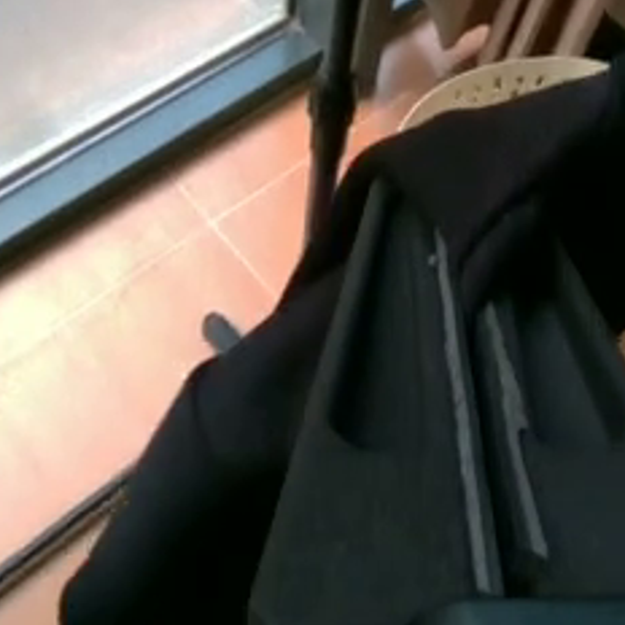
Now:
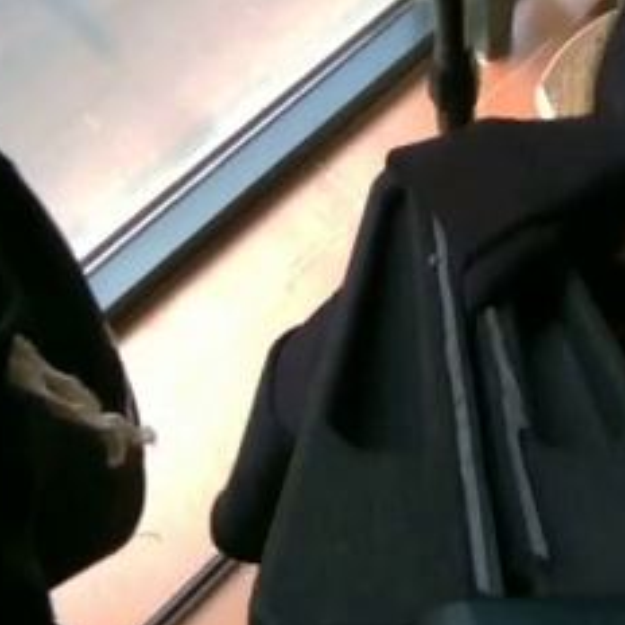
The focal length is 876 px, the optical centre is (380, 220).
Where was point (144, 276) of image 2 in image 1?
out of view
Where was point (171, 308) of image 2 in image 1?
out of view
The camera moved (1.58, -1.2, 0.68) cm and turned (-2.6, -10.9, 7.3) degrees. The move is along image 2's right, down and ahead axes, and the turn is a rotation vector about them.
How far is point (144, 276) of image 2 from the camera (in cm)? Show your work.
Match in image 1: out of view, so can't triangulate
Depth ≈ 134.5 cm
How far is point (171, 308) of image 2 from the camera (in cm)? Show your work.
Match in image 1: out of view, so can't triangulate
Depth ≈ 138.0 cm
